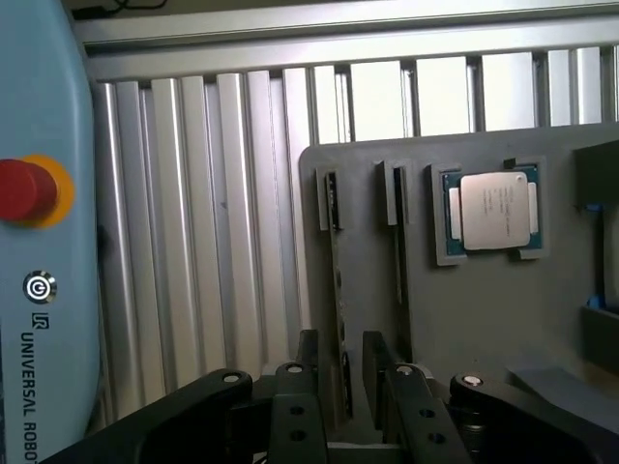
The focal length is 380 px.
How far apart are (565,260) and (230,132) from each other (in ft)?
0.708

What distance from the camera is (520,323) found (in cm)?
22.6

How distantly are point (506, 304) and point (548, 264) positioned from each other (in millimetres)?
35

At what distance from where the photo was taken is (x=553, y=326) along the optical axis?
8.91 inches

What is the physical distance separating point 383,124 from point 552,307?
0.493 feet

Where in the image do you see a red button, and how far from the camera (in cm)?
[22,188], 17.5 cm

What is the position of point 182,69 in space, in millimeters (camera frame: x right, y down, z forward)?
(-77, -103, 232)

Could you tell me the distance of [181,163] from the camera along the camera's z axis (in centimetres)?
23.6

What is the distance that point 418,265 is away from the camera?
22.6cm

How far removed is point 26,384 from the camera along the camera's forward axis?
0.201 meters

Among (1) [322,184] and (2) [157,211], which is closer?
(1) [322,184]

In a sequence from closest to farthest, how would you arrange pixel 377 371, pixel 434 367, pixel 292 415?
pixel 292 415 → pixel 377 371 → pixel 434 367

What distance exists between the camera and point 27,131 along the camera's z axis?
7.60 inches

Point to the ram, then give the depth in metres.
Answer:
(337,261), 0.217 metres

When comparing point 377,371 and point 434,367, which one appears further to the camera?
point 434,367

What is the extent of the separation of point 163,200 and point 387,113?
148mm

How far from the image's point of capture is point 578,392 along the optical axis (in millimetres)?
195

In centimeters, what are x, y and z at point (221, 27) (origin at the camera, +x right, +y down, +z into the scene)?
(-5.2, -12.6, 22.8)

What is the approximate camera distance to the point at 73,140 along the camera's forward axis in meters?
0.194
